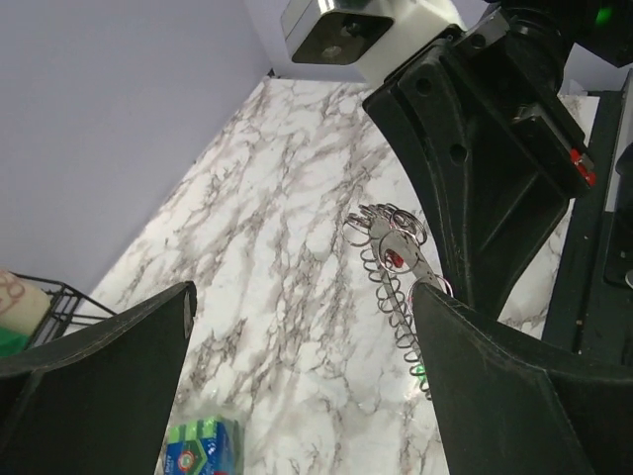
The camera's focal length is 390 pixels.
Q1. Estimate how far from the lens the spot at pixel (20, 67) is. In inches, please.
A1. Approx. 21.3 inches

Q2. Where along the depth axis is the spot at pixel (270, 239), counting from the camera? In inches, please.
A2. Approx. 25.9 inches

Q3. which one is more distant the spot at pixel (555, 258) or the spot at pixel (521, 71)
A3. The spot at pixel (555, 258)

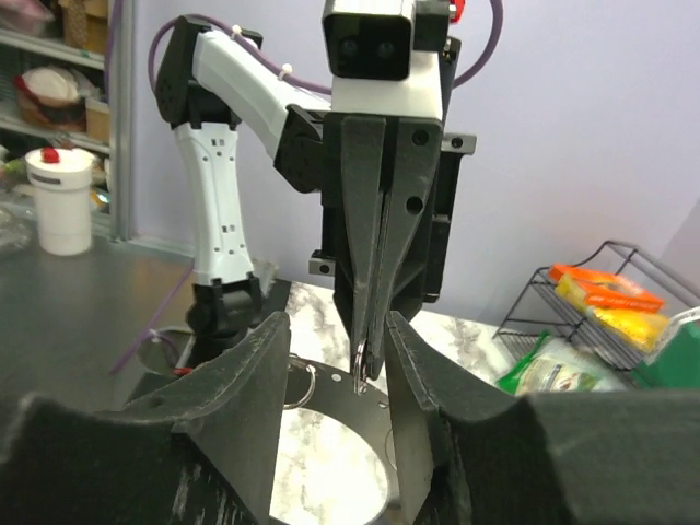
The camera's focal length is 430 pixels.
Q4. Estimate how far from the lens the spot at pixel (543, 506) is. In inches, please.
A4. Approx. 1.3 inches

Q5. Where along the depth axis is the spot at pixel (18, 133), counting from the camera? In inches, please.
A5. Approx. 85.3 inches

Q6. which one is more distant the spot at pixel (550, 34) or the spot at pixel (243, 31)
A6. The spot at pixel (550, 34)

